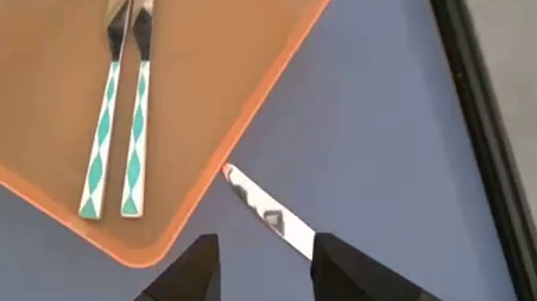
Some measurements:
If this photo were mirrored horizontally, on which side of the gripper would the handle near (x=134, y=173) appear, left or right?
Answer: Right
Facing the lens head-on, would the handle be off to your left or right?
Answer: Right
